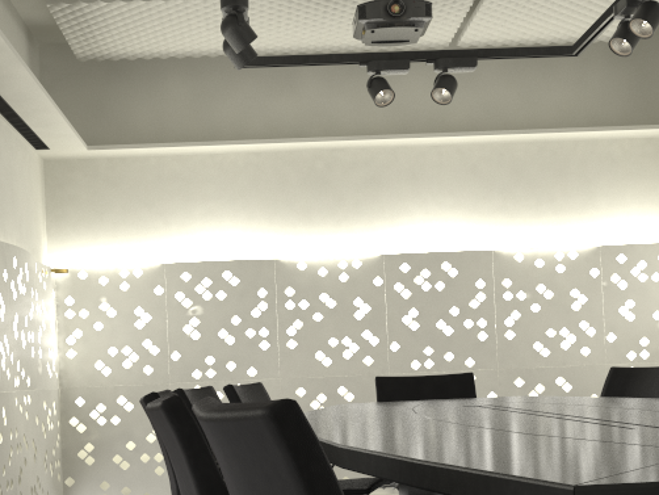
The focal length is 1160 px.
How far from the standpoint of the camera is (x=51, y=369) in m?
5.92

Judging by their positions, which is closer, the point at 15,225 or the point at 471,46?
the point at 15,225

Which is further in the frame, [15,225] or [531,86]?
[531,86]

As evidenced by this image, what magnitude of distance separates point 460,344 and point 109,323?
1908mm

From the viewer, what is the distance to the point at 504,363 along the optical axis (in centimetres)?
635

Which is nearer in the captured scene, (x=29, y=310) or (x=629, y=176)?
(x=29, y=310)

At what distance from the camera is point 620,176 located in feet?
21.8

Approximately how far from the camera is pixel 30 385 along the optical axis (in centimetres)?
549

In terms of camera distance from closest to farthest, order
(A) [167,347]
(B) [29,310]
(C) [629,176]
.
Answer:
(B) [29,310] → (A) [167,347] → (C) [629,176]

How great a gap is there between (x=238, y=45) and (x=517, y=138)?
9.42 feet

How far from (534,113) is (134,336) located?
255 cm

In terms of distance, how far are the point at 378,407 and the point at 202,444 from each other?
2048 mm

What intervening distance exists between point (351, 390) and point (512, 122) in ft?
5.79

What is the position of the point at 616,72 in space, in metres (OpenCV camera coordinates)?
(1.61, -0.97, 6.71)

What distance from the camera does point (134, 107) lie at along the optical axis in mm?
6525

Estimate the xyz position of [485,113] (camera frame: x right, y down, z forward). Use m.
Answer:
(0.87, -0.74, 6.64)

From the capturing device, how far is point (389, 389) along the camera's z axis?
4.81 m

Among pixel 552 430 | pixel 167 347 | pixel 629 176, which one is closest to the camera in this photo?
pixel 552 430

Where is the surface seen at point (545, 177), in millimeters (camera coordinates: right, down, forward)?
(1208, -384, 6622)

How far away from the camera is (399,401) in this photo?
15.7 ft

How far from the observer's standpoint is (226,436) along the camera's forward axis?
4.55 feet

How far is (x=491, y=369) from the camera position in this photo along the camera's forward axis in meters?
6.35

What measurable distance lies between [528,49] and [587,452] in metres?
3.58
